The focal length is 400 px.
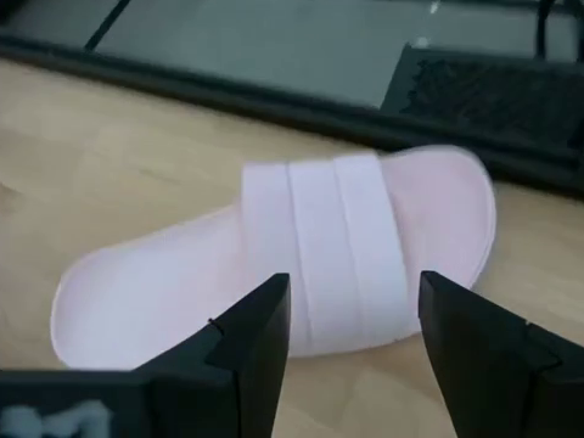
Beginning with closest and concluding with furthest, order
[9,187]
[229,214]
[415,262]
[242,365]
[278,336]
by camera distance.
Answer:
[242,365], [278,336], [415,262], [229,214], [9,187]

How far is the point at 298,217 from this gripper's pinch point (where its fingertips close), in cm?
7.5

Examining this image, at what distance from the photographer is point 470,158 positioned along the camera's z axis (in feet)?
0.657

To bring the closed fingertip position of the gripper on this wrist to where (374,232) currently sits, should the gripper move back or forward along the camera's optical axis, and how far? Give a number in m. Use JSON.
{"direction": "forward", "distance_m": 0.066}

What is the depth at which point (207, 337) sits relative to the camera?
0.225ft

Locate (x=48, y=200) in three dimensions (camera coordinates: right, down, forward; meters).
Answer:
(-0.189, -0.015, 0.315)

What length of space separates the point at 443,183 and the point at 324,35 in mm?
1323

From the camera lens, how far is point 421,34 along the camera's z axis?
125.8cm

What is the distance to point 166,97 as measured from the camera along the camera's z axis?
1.057ft

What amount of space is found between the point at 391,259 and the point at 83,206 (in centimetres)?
24.0

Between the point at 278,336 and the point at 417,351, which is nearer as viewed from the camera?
the point at 278,336

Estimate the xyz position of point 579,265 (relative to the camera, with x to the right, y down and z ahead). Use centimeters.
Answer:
(15.1, 2.5, 19.6)

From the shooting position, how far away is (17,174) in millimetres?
336

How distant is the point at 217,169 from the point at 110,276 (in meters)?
0.099

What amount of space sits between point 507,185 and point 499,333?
0.602 ft

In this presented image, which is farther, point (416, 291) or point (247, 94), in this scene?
point (247, 94)

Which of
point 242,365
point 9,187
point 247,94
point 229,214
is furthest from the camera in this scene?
point 9,187

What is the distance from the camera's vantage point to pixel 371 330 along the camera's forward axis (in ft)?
0.579

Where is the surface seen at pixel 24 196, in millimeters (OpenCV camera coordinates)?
(-211, -18, 323)

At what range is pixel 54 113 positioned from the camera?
0.354m

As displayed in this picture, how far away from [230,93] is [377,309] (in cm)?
19.5

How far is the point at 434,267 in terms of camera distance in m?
0.189

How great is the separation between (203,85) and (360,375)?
229 millimetres

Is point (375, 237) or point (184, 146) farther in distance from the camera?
point (184, 146)

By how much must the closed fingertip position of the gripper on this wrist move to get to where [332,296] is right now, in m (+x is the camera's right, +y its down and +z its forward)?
(0.001, 0.014, 0.060)

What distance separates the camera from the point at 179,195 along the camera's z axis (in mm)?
282

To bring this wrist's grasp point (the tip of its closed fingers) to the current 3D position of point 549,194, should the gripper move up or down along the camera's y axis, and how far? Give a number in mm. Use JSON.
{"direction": "up", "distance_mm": 33}
